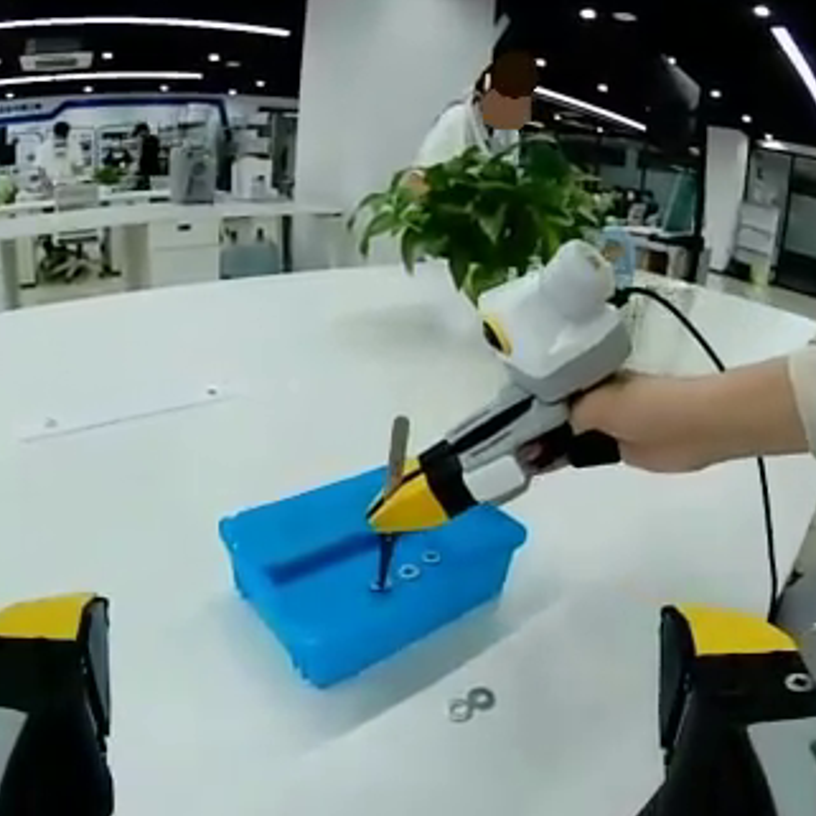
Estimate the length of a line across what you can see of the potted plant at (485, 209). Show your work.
True span: about 30.9 cm
Edges: (402, 257), (568, 162)
Span in the image = sqrt((568 - 402)^2 + (257 - 162)^2) = 191 px
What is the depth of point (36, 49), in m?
4.094
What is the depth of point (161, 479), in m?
0.439
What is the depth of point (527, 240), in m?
0.764
